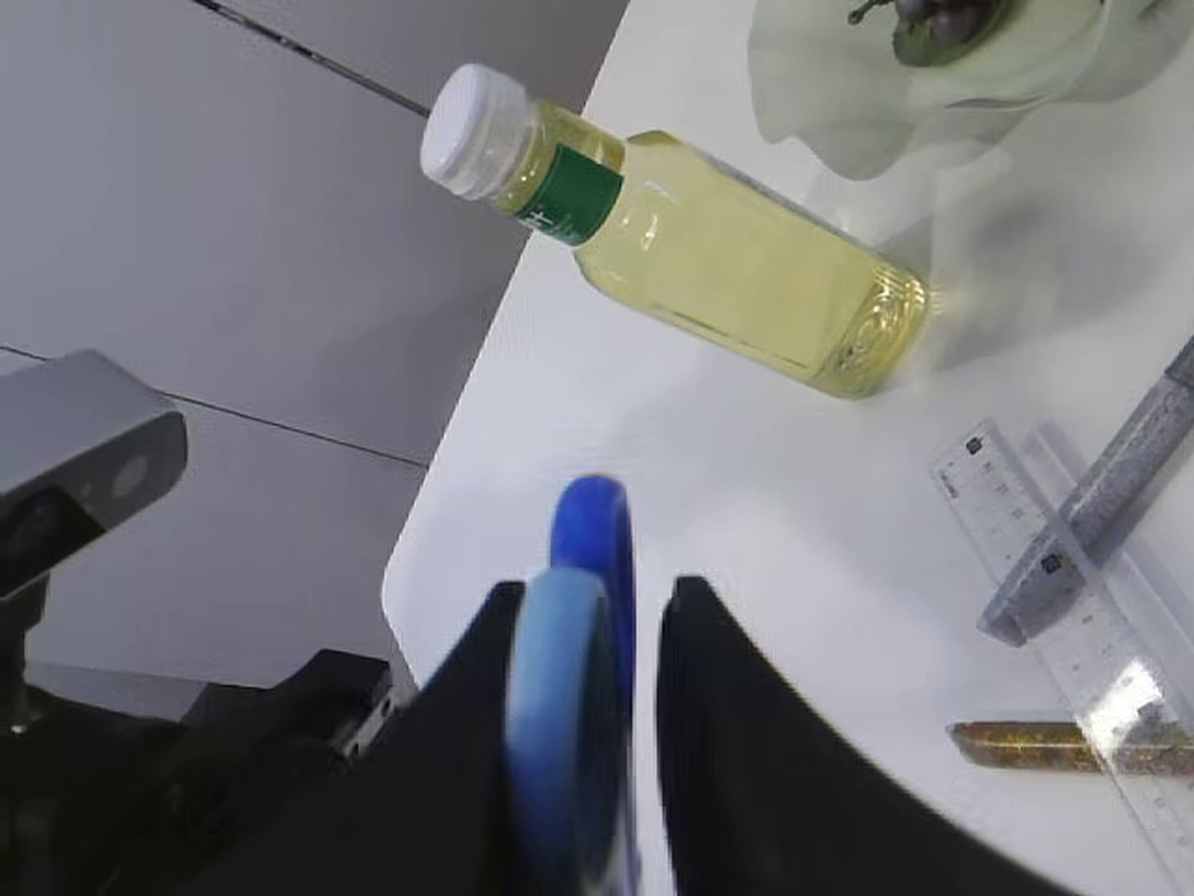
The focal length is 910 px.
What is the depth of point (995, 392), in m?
0.341
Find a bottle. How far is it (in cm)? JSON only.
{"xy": [668, 232], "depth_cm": 32.2}
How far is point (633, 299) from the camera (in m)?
0.335
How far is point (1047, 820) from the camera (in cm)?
28.2
